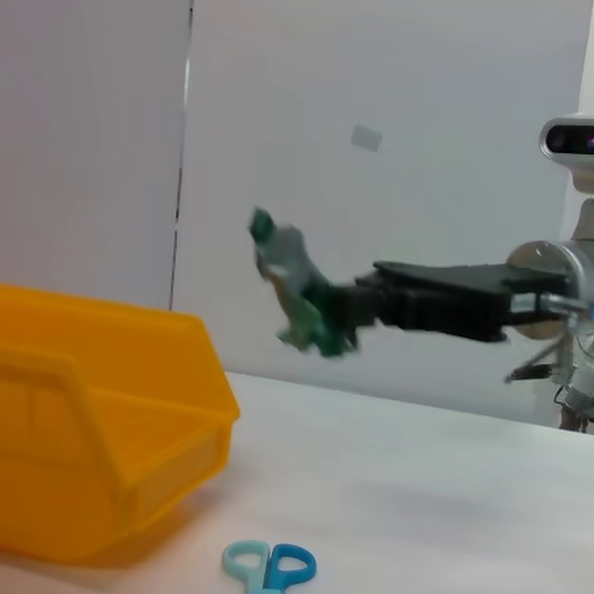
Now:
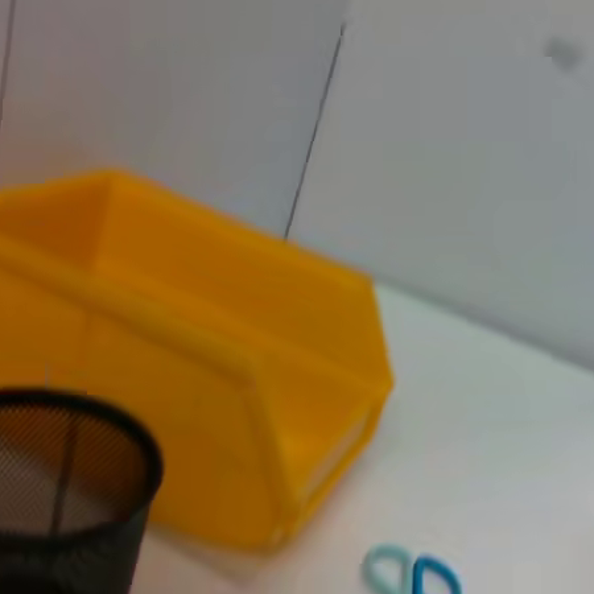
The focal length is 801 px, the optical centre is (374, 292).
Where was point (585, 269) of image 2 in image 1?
hidden
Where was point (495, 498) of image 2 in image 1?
[357, 500]
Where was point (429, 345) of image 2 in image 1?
[302, 405]
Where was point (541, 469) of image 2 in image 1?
[405, 475]
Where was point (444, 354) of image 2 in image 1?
[316, 410]
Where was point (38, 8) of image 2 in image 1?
out of view
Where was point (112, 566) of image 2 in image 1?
out of view
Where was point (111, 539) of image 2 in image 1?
out of view
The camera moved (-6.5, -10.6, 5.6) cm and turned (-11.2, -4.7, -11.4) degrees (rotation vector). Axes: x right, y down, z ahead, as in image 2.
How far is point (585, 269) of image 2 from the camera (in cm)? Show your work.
In image 1: hidden, so can't triangulate
Depth by eye ≈ 74.9 cm
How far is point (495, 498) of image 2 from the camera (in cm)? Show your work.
In image 1: (357, 500)
Lens distortion: small
Without the rotation = (357, 500) rotated by (11.2, 4.7, 11.4) degrees = (398, 339)
Disparity in y = 339 - 498 = -159 px
Pixels from centre = 339 - 292 = 47 px
Depth = (focal length · move down - pixels from centre · move ahead) / disparity = (801 · (-10.6) - 47 · 5.6) / (-159) = (-8490.6 - 263.2) / (-159) = -8753.8 / (-159) = 55.1 cm
